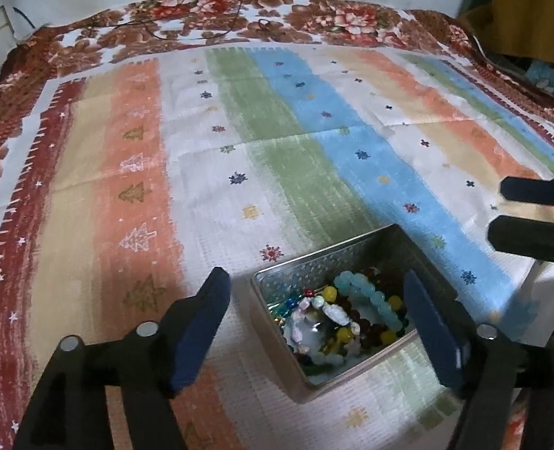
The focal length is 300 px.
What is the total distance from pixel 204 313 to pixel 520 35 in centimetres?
144.9

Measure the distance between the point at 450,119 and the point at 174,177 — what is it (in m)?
0.57

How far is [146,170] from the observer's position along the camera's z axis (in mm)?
361

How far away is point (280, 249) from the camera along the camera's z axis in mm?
305

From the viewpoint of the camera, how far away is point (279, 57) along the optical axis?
640 millimetres

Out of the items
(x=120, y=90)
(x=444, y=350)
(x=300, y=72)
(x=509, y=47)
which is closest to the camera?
(x=444, y=350)

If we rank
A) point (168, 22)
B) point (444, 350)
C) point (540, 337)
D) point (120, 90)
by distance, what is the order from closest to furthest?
point (444, 350) < point (540, 337) < point (120, 90) < point (168, 22)

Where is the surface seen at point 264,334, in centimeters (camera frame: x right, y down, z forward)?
(-1.1, 8.2, 21.1)

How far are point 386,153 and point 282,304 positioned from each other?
11.91 inches

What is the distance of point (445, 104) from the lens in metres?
0.59

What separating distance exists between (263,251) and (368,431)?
201 mm

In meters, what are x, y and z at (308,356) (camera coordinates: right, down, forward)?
(0.024, 0.111, 0.229)

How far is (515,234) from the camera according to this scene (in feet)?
0.33

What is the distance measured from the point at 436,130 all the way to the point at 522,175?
0.21 metres

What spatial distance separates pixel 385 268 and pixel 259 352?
0.14 meters

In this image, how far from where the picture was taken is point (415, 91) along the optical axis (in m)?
0.60

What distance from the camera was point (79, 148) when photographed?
1.245 ft

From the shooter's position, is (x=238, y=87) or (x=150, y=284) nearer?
(x=150, y=284)

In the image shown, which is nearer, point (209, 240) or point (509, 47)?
point (209, 240)

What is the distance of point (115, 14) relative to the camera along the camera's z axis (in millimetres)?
720

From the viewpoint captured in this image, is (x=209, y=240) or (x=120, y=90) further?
(x=120, y=90)

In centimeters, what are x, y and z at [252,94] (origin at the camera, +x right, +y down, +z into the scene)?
(-5.1, -23.9, 50.7)

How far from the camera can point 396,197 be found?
366 mm
